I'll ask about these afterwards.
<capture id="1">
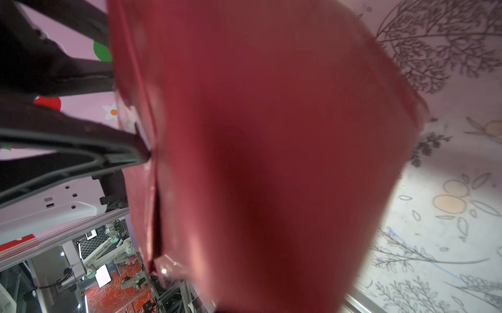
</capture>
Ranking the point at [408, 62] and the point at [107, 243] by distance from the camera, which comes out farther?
the point at [107, 243]
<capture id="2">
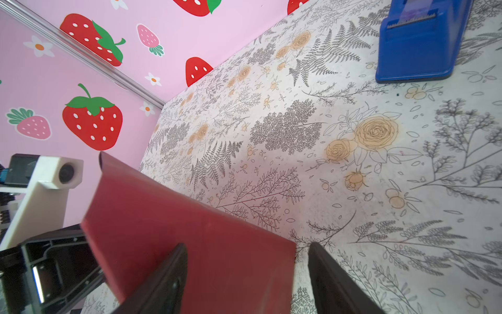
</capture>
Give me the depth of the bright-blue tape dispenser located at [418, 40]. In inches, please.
6.1 inches
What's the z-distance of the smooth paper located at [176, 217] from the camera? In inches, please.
3.9 inches
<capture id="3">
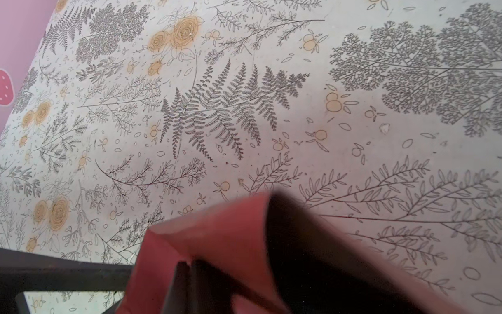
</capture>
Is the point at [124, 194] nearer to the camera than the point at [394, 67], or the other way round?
the point at [394, 67]
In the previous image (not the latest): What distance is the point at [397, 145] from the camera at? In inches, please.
6.9 inches
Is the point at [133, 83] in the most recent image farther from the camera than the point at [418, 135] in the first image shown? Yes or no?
yes
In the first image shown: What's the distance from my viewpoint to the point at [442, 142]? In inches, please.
3.9 inches
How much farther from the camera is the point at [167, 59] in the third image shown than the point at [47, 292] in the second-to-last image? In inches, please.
6.9 inches
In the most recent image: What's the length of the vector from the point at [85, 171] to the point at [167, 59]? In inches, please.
6.6 inches
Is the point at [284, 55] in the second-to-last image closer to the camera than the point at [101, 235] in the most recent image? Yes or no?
no
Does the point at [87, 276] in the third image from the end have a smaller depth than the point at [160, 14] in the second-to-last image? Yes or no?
no
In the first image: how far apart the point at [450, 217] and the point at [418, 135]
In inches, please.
2.0 inches
